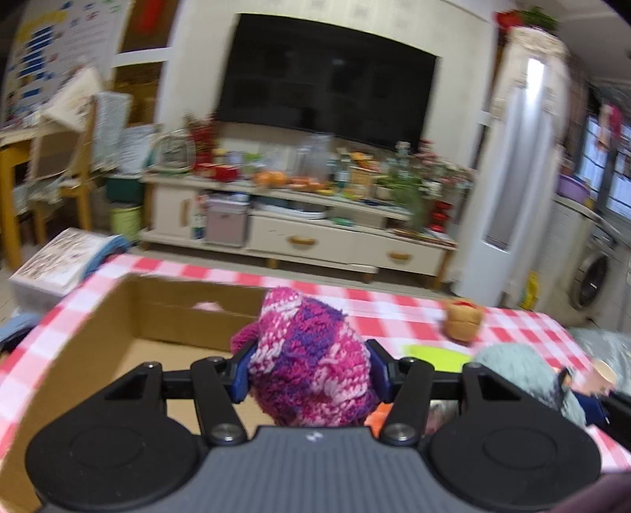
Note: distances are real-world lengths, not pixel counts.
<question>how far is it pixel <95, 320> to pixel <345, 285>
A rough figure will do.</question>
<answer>1.27 metres</answer>
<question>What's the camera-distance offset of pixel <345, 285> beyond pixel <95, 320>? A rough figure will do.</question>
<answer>1.22 metres</answer>
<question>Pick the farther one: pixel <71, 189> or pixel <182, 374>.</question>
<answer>Pixel <71, 189></answer>
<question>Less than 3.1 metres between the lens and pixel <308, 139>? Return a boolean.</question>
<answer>True</answer>
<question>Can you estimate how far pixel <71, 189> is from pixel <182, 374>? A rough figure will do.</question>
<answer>1.52 metres</answer>
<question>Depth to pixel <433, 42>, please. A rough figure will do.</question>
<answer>1.17 metres</answer>
